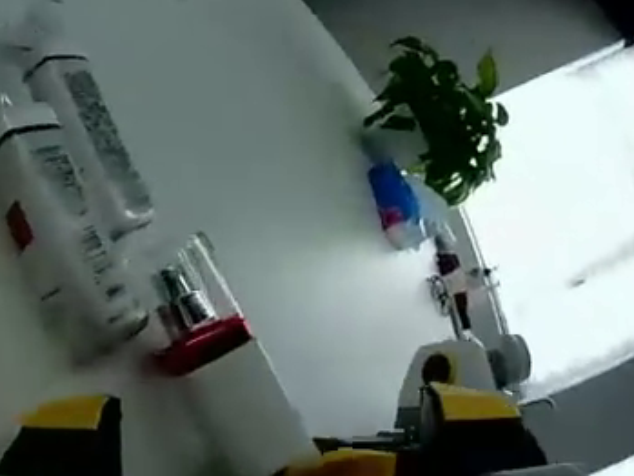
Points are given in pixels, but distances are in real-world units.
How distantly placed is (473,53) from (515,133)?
0.587 metres

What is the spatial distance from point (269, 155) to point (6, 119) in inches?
10.28

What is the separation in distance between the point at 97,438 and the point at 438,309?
0.943 m

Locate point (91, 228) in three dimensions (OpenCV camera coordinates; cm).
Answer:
(-7.9, -0.3, 11.9)

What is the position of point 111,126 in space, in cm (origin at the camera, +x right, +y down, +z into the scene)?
(-8.5, -4.7, 14.0)

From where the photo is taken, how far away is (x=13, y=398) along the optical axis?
3.55 inches

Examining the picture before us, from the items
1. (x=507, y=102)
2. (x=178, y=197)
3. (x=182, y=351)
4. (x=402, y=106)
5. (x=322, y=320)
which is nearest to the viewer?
(x=182, y=351)

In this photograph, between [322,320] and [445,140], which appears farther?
[445,140]

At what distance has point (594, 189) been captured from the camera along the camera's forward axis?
1.862m

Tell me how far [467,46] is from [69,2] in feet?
8.450

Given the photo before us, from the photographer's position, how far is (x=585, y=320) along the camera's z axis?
5.950 ft

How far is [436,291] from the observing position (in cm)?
93.5

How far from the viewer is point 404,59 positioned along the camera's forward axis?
0.792 m

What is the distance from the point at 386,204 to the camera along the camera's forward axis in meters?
0.674

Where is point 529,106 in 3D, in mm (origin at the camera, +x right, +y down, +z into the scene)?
(1372, -801, 2074)

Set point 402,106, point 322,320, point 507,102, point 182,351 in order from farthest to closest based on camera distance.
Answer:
point 507,102 → point 402,106 → point 322,320 → point 182,351

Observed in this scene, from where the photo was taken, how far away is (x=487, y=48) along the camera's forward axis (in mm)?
2128

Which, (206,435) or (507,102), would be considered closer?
(206,435)

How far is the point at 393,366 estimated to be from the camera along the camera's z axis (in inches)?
17.91

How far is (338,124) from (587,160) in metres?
2.057

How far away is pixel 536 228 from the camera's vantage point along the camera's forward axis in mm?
2017

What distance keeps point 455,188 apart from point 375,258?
37.5 centimetres

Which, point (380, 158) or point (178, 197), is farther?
point (380, 158)
